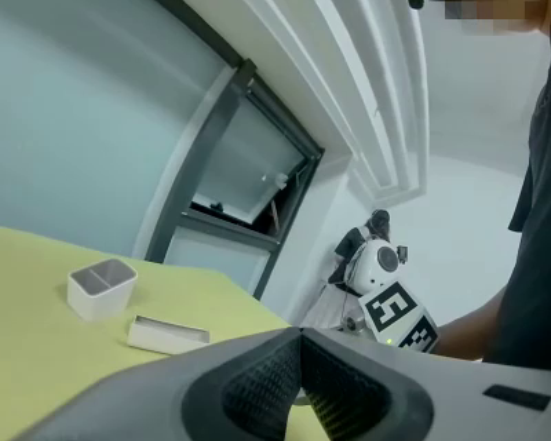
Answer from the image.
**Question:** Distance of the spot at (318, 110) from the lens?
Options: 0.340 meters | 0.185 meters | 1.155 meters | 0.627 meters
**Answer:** 1.155 meters

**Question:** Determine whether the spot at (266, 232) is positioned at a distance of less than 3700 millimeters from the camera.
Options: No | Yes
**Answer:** Yes

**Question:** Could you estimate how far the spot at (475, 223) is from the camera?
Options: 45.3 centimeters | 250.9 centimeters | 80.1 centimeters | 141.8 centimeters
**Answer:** 141.8 centimeters

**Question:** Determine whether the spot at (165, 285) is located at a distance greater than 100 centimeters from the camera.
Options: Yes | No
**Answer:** No

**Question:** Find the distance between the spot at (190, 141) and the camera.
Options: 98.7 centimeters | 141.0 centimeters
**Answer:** 98.7 centimeters

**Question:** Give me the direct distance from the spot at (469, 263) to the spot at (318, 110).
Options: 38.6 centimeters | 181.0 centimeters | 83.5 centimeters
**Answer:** 181.0 centimeters

